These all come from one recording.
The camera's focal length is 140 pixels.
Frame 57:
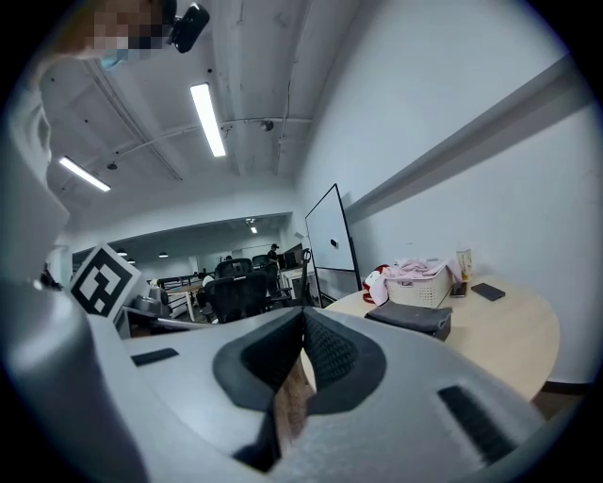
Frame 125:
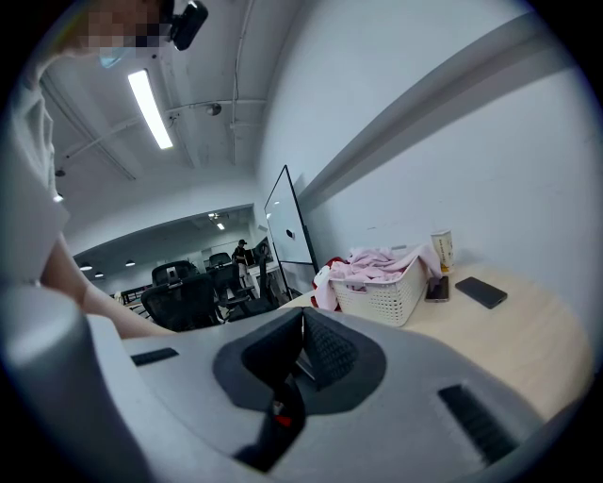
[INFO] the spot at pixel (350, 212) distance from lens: 997 mm
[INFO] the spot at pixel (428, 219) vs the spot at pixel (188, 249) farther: the spot at pixel (188, 249)
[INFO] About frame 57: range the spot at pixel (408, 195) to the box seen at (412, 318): 906 mm
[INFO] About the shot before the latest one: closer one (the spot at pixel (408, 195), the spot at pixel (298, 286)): the spot at pixel (408, 195)
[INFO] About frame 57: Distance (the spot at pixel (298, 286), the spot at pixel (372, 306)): 1944 mm
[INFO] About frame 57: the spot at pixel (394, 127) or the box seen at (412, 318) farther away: the spot at pixel (394, 127)
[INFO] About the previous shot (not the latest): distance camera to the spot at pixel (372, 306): 633 mm
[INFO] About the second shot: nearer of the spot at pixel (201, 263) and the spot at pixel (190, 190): the spot at pixel (190, 190)
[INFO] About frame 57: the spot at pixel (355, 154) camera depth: 1173 mm
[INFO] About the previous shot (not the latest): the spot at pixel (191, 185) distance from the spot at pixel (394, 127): 4020 mm
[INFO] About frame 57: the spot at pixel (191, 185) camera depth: 2855 mm
